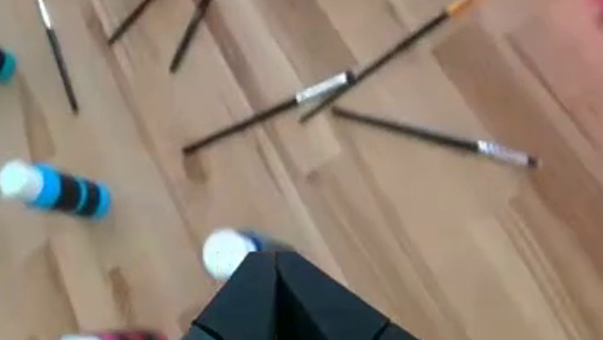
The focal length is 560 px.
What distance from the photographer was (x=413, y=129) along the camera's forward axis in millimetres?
407

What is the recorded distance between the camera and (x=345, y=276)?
401mm

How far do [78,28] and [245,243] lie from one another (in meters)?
0.33

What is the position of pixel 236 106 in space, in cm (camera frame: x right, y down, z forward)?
(-5.4, -5.1, 45.6)

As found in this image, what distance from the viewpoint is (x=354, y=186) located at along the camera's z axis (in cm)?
41.3

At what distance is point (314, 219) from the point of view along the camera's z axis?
0.42m

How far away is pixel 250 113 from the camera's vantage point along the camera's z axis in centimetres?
45.0

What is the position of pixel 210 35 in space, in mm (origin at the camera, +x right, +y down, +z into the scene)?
(-79, -115, 478)

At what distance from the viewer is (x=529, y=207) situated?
37.7 cm

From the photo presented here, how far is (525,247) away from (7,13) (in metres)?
0.54

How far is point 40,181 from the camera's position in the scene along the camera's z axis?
40.0 cm

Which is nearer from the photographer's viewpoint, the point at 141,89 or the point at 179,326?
the point at 179,326

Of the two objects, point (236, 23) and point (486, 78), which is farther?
point (236, 23)

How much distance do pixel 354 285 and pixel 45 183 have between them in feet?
0.78

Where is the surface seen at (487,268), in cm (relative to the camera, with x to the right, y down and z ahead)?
(11.7, 6.3, 37.6)

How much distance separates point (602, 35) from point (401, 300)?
8.43 inches

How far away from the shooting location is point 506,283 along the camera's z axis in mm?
371

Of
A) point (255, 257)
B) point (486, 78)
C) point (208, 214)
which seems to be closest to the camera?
point (255, 257)

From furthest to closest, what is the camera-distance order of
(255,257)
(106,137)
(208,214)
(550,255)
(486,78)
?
1. (106,137)
2. (208,214)
3. (486,78)
4. (550,255)
5. (255,257)

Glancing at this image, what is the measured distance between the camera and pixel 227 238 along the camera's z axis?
1.081 feet

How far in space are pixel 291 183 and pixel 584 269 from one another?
19.6cm

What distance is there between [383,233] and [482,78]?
0.410 feet

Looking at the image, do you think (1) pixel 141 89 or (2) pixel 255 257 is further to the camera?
(1) pixel 141 89
